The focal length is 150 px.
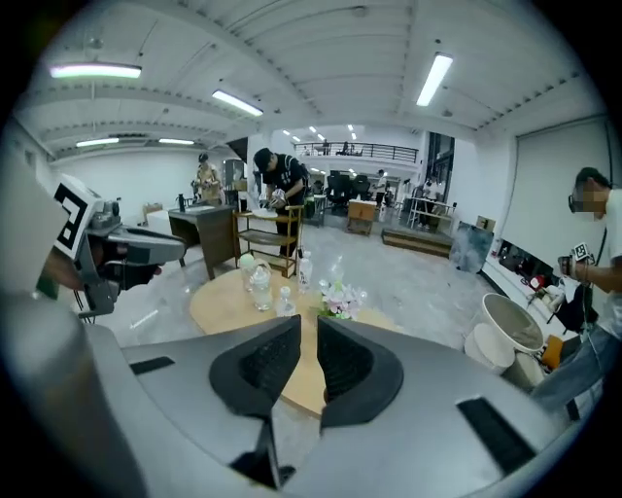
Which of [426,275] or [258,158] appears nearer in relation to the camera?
[258,158]

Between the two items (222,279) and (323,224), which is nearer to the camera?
(222,279)

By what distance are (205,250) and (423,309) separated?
2.187 meters

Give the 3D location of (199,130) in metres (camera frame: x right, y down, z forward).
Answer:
(-3.265, -3.340, 2.967)

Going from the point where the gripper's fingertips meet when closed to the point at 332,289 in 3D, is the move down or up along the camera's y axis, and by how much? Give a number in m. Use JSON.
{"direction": "down", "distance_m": 0.104}

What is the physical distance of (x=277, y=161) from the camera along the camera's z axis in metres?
1.270

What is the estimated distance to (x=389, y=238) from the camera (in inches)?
111.79

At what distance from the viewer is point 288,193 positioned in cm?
136.8

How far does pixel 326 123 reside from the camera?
2956 millimetres

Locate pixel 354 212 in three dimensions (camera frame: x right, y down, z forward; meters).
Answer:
(0.939, -0.721, 3.110)

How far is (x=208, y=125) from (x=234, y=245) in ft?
13.501

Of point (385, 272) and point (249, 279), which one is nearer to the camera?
point (249, 279)

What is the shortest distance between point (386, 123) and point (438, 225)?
2965 mm

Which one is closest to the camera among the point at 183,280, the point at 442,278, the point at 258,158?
the point at 258,158

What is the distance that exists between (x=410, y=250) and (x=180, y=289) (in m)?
3.615

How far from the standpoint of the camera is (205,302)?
0.594m

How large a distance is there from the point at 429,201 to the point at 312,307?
373.6 cm

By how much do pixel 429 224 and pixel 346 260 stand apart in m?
3.134

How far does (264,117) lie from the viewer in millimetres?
2876

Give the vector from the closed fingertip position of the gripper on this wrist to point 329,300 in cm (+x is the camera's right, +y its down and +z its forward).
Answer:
(7.0, 13.6, 37.8)

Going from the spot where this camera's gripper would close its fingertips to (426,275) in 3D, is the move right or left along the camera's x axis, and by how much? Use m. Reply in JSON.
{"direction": "right", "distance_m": 1.627}

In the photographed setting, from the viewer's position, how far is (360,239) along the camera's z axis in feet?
9.733

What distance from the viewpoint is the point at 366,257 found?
220.4 centimetres

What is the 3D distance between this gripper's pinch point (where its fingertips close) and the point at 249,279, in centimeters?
66.6

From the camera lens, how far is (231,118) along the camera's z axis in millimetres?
2641

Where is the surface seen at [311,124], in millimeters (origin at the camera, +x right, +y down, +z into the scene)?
(-4, -3050, 3095)

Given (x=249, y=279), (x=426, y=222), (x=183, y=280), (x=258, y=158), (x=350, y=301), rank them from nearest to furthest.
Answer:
(x=350, y=301) < (x=249, y=279) < (x=258, y=158) < (x=183, y=280) < (x=426, y=222)
